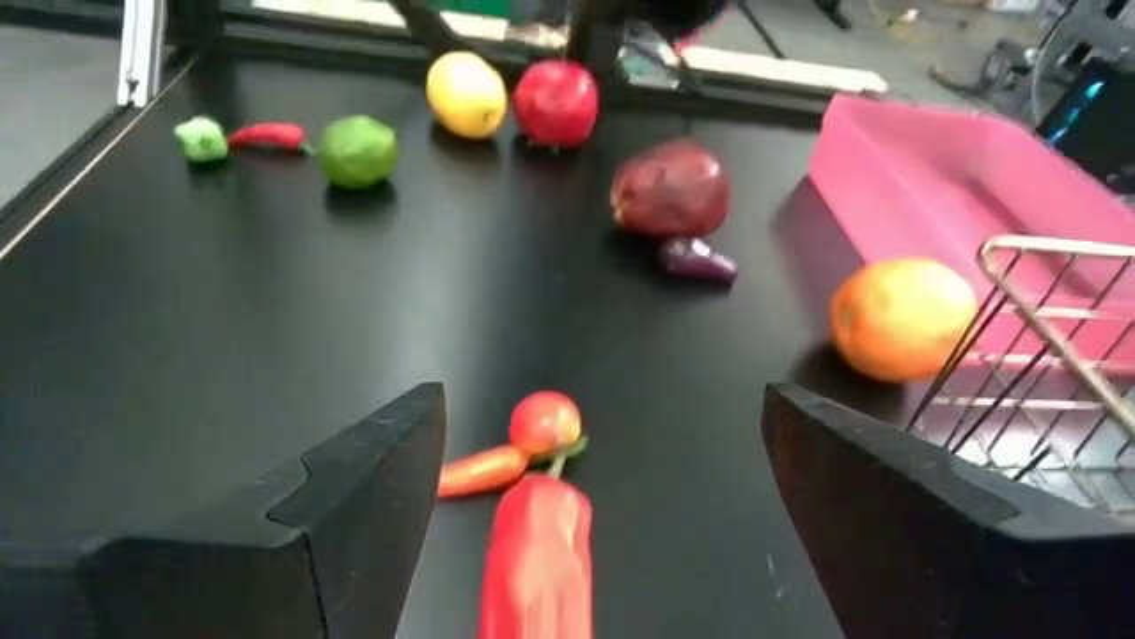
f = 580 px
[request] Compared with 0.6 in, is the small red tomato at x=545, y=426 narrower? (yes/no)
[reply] no
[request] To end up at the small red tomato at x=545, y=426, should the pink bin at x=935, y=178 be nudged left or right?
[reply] left
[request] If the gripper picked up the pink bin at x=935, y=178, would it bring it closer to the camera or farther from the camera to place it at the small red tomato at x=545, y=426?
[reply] closer
